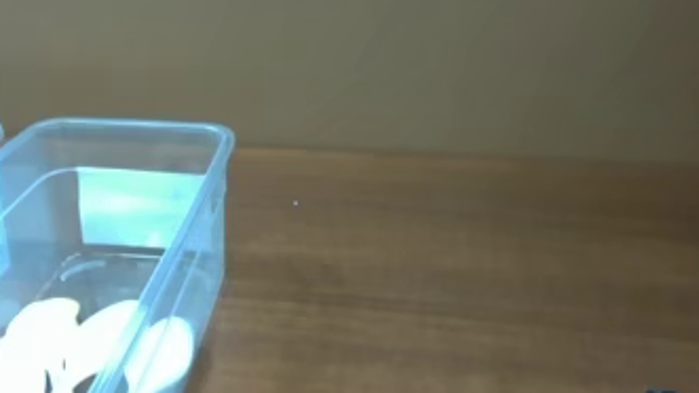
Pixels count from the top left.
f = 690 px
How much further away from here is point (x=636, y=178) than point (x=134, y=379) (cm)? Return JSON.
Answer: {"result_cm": 30}
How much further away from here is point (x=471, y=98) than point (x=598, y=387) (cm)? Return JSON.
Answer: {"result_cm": 24}
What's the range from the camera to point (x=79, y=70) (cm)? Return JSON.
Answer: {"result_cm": 62}
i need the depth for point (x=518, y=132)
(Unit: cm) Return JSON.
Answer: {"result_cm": 63}
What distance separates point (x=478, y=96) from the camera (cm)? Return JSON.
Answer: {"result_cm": 61}
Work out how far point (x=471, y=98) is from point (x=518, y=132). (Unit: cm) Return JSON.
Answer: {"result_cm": 5}
